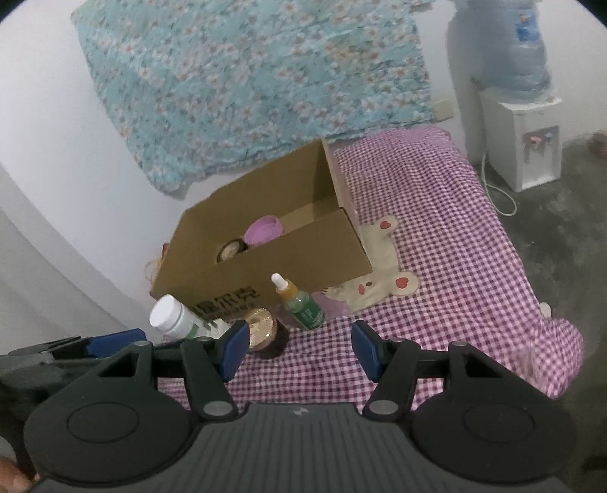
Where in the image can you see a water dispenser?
[519,124]

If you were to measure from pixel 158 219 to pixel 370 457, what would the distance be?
122.9cm

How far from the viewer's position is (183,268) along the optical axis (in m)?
0.453

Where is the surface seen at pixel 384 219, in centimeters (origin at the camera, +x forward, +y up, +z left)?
(39.7, 5.7, -12.1)

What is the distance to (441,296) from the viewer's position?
28.0 cm

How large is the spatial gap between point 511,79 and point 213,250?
0.977 m

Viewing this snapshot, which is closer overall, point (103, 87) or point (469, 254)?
point (469, 254)

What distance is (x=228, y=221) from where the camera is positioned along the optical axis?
53.1 centimetres

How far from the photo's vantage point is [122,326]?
3.472 feet

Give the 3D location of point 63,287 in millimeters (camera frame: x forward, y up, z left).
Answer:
(849, -116, 964)

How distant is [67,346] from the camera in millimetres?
156

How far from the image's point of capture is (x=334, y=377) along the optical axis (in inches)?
11.03

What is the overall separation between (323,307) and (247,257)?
0.112 m

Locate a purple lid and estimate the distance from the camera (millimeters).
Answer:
[263, 229], 504 millimeters

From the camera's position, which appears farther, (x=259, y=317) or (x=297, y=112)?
(x=297, y=112)

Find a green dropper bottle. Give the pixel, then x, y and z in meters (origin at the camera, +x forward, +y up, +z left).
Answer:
(301, 305), at (0.304, -0.050, -0.001)

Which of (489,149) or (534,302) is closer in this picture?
(534,302)

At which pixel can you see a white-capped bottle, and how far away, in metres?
(178, 319), 0.334 metres

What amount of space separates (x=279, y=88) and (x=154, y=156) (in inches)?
24.16

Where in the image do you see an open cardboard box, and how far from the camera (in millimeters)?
[303,266], 335 millimeters

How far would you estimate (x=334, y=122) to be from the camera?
0.933m

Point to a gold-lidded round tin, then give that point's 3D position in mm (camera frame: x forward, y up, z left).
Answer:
(261,328), at (320, -81, 46)

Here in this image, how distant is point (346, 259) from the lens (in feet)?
1.081
